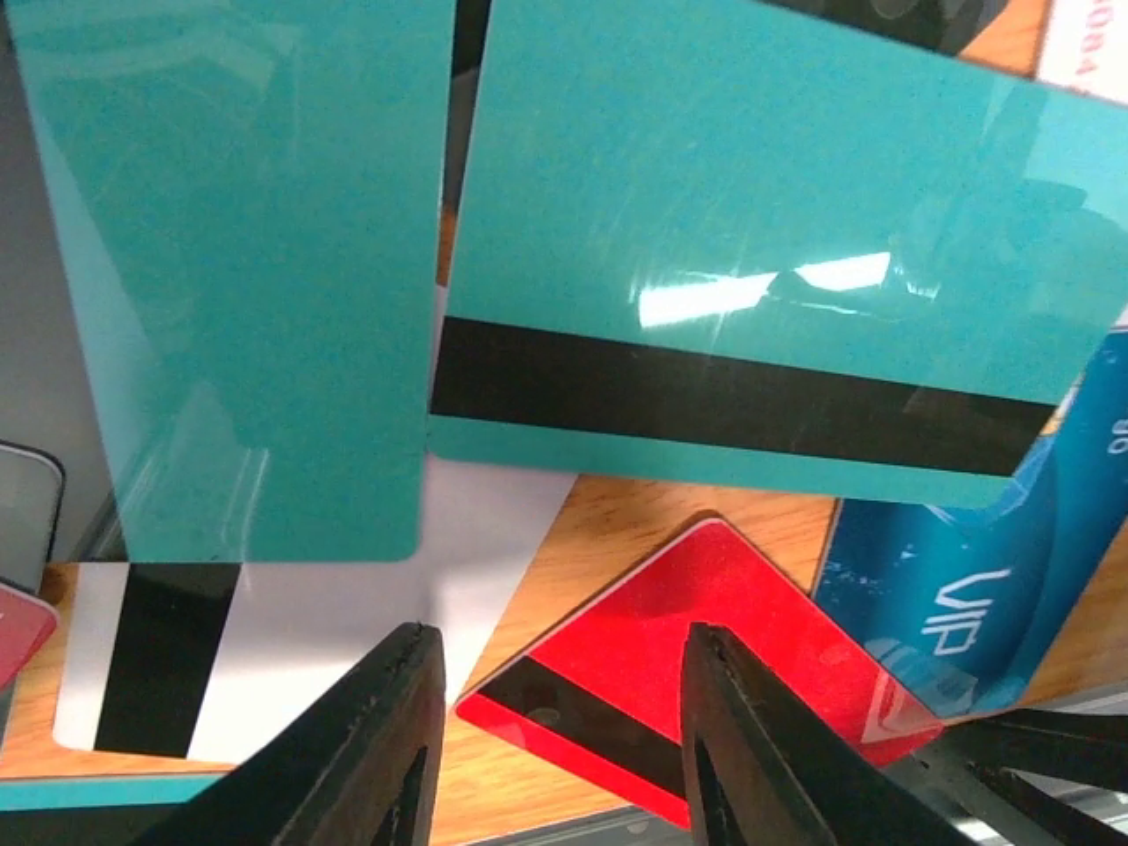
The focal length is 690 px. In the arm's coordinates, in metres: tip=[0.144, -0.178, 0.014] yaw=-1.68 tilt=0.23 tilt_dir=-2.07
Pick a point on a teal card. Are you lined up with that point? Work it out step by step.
Teal card: at (240, 154)
Spot straight below the gripper: (551, 616)
Error right in the image ≈ -0.028 m
Error up in the image ≈ 0.066 m
Image right, in the arm's axes = (cos(yaw), sin(yaw)) = (cos(-1.68), sin(-1.68)) = (-0.109, -0.994)
Image up, in the arm's axes = (-sin(yaw), cos(yaw)) = (0.994, -0.109)
Move = error right × image right + error up × image up = -0.028 × (-0.109, -0.994) + 0.066 × (0.994, -0.109) = (0.069, 0.021) m
New position = tip + move = (0.144, -0.178) + (0.069, 0.021) = (0.213, -0.157) m
Length of the move = √(0.069² + 0.021²) = 0.072 m
Lined up (within 0.02 m)? 0.072 ≥ 0.02, so no
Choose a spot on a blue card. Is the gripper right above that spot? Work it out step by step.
Blue card: at (957, 598)
Spot straight below the gripper: (551, 616)
Error right in the image ≈ 0.070 m
Error up in the image ≈ -0.008 m (as if seen from straight overhead; perspective puts the point's pixel above the landing spot)
Image right, in the arm's axes = (cos(yaw), sin(yaw)) = (cos(-1.68), sin(-1.68)) = (-0.109, -0.994)
Image up, in the arm's axes = (-sin(yaw), cos(yaw)) = (0.994, -0.109)
Move = error right × image right + error up × image up = 0.070 × (-0.109, -0.994) + (-0.008) × (0.994, -0.109) = (-0.016, -0.069) m
New position = tip + move = (0.144, -0.178) + (-0.016, -0.069) = (0.128, -0.247) m
Length of the move = √((-0.016)² + (-0.069)²) = 0.071 m
Lined up (within 0.02 m)? 0.071 ≥ 0.02, so no
